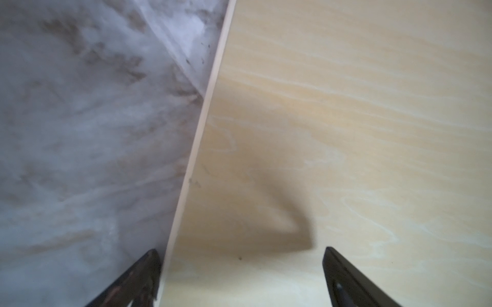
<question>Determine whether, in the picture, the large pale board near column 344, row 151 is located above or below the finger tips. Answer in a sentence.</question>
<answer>The large pale board near column 344, row 151 appears above the finger tips in the picture.</answer>
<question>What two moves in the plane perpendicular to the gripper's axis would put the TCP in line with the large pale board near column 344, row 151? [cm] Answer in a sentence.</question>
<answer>The end effector points straight at the large pale board near column 344, row 151 after shifting 6.0 cm to the right and 4.5 cm up.</answer>
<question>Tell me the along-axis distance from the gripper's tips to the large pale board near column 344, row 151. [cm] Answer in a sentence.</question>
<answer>Measured along the approach axis, the fingertips are short of the large pale board near column 344, row 151 by 3.2 cm.</answer>
